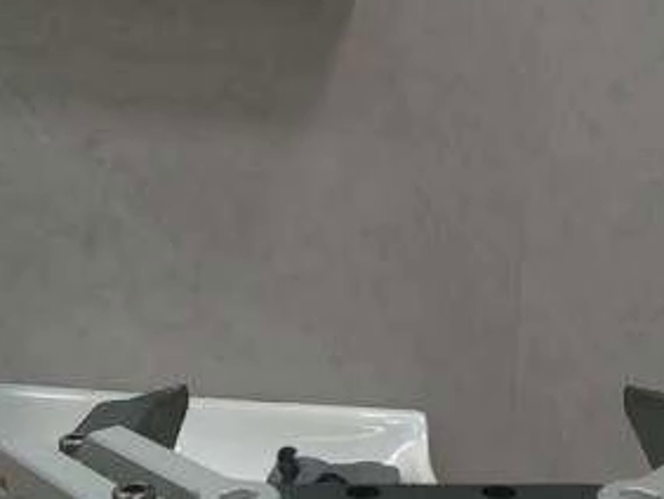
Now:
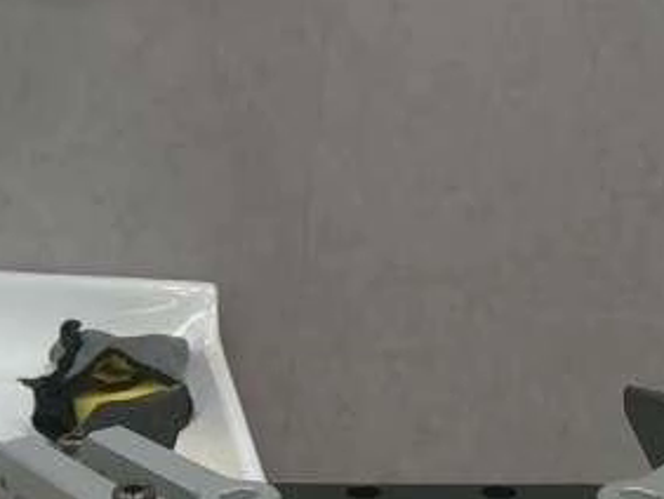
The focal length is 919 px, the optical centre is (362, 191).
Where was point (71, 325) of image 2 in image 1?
[287, 452]
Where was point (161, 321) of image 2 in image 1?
[371, 448]
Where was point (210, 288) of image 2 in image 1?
[419, 416]
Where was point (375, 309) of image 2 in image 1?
[588, 440]
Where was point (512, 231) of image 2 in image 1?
out of view
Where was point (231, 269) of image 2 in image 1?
[439, 398]
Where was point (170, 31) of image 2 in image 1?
[376, 166]
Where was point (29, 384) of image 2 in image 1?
out of view
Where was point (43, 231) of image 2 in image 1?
[260, 360]
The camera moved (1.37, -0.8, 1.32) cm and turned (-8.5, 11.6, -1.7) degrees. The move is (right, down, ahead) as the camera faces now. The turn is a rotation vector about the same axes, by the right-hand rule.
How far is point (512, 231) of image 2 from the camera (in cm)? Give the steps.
In image 1: out of view, so can't triangulate
Depth by eye ≈ 86.1 cm
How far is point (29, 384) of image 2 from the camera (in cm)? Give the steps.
In image 1: out of view, so can't triangulate
Depth by eye ≈ 59.3 cm
